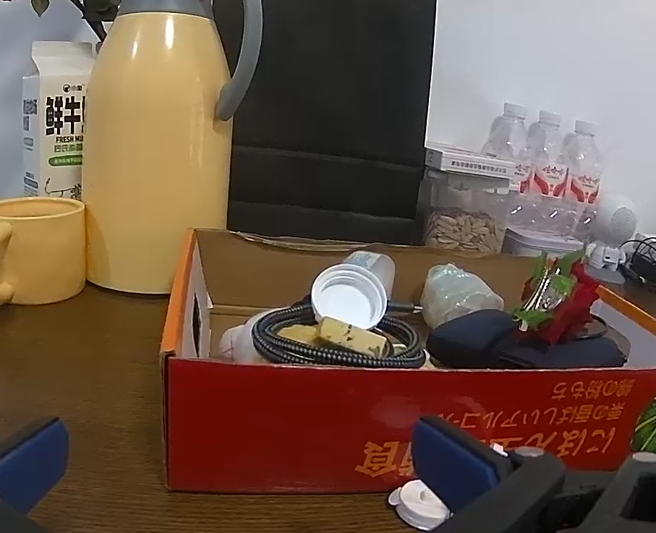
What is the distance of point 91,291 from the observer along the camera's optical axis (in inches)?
17.66

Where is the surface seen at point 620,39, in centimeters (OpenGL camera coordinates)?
(48.5, 36.1, -72.4)

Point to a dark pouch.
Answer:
(476, 343)

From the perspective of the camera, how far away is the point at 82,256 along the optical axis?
1.439 ft

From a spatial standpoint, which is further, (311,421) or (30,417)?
(30,417)

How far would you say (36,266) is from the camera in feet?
1.289

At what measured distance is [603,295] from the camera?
39.8cm

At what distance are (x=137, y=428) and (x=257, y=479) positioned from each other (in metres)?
0.082

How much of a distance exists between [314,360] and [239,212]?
38.3 centimetres

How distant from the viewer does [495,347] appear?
1.065ft

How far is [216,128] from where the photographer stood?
449mm

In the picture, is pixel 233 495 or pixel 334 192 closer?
pixel 233 495

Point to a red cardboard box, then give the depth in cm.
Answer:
[317, 419], 22.1 cm

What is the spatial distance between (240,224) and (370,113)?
193 mm

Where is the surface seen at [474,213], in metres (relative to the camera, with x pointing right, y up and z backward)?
(0.176, 0.063, -0.629)

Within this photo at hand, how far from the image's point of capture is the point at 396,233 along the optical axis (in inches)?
24.69

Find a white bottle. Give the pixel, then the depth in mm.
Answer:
[354, 293], 302 mm

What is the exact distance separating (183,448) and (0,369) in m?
0.170

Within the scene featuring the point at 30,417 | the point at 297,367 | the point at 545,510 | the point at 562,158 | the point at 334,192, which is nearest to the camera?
the point at 545,510

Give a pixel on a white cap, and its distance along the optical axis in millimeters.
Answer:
(419,506), 226 millimeters

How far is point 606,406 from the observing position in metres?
0.255

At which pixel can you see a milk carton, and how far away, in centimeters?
[53,123], 47.5 centimeters

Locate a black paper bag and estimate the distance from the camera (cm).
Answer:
(332, 108), 58.7 cm
